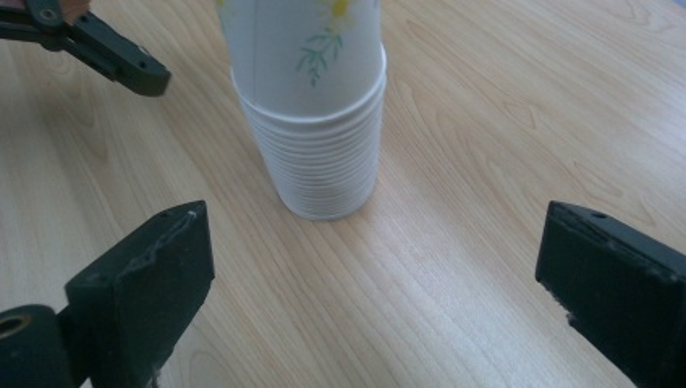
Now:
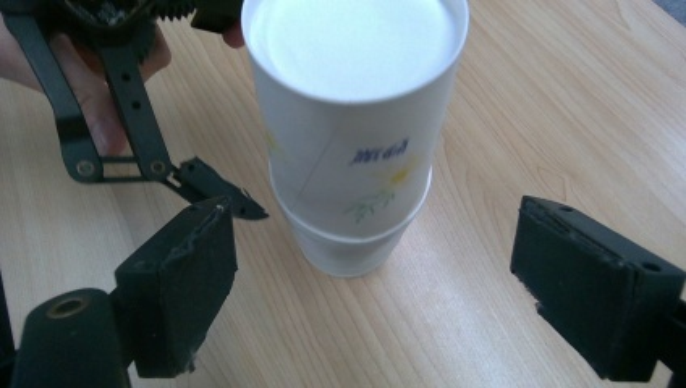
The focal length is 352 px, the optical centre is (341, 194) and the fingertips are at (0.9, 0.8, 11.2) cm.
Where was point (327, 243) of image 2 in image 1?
[290, 136]
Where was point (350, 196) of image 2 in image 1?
[296, 40]
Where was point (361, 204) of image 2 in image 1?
[310, 51]
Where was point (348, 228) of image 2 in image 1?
[306, 102]
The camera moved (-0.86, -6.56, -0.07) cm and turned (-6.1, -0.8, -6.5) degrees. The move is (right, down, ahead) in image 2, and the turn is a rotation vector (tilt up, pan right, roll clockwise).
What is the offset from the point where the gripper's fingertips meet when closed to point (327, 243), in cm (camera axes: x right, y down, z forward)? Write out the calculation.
Match in image 1: (290, 136)
Lens distortion: small
Corrected for the turn = (290, 136) rotated by (6.1, 0.8, 6.5) degrees = (303, 92)
Shift in y = 92 - 243 = -151 px
Pixels from centre = 92 - 194 = -102 px
Depth = (focal length * move down - pixels from centre * move ahead) / shift = (352 * (-6.56) - (-102) * (-0.07)) / (-151) = (-2309.12 - 7.14) / (-151) = -2316.26 / (-151) = 15.3 cm
Right of the camera = (x - centre x) * depth / focal length = (327 - 341) * 15.3 / 352 = -0.6 cm
Down from the camera = (y - centre y) * depth / focal length = (243 - 194) * 15.3 / 352 = 2.1 cm
Offset = (right, down, depth) - fingertips = (-0.6, 2.1, 15.3) - (0.9, 0.8, 11.2) = (-1.5, 1.3, 4.1) cm
Between the fingers? no
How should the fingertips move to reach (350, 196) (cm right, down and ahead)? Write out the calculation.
Match in image 1: (296, 40)
Lens distortion: small
Corrected for the turn = (296, 40) rotated by (6.1, 0.8, 6.5) degrees = (319, -11)
Shift in y = -11 - 196 = -207 px
Pixels from centre = -11 - 194 = -205 px
Depth = (focal length * move down - pixels from centre * move ahead) / shift = (352 * (-6.56) - (-205) * (-0.07)) / (-207) = (-2309.12 - 14.35) / (-207) = -2323.47 / (-207) = 11.2 cm
Right of the camera = (x - centre x) * depth / focal length = (350 - 341) * 11.2 / 352 = 0.3 cm
Down from the camera = (y - centre y) * depth / focal length = (196 - 194) * 11.2 / 352 = 0.1 cm
Offset = (right, down, depth) - fingertips = (0.3, 0.1, 11.2) - (0.9, 0.8, 11.2) = (-0.6, -0.7, 0.0) cm
Between the fingers? yes
